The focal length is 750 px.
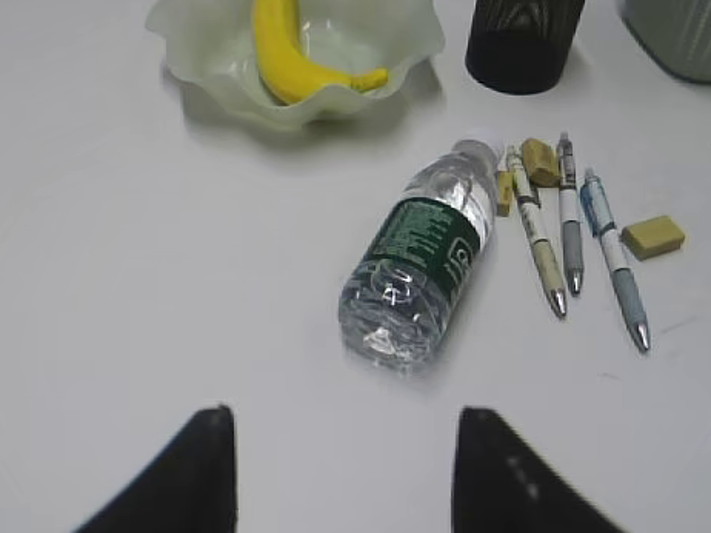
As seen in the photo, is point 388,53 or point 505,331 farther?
point 388,53

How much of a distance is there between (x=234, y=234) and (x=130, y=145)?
11.5 centimetres

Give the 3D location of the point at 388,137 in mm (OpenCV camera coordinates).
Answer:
(24, -93, 545)

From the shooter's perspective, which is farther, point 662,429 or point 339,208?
point 339,208

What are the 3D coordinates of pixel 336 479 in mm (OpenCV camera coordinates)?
(-10, 105, 373)

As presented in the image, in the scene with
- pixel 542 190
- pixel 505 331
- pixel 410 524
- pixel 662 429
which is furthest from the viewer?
pixel 542 190

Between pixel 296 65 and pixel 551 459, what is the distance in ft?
1.040

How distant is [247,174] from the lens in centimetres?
51.2

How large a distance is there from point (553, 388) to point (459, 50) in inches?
12.61

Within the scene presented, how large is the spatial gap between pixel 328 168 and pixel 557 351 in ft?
0.644

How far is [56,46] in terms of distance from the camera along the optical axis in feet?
1.954

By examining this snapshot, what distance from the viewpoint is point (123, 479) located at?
1.202 ft

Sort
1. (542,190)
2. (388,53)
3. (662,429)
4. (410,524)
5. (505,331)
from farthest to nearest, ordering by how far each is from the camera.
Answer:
(388,53)
(542,190)
(505,331)
(662,429)
(410,524)

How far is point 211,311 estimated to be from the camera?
1.427ft

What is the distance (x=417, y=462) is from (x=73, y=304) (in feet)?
0.704

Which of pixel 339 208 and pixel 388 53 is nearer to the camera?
pixel 339 208

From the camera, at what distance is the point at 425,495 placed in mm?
371

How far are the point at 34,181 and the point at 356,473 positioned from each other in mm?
292

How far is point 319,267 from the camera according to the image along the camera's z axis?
46.1 centimetres

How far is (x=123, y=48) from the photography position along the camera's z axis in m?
0.600

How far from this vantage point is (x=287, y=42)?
554mm

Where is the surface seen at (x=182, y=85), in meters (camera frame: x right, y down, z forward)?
(-0.132, -0.138, 0.572)

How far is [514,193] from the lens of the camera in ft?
1.687
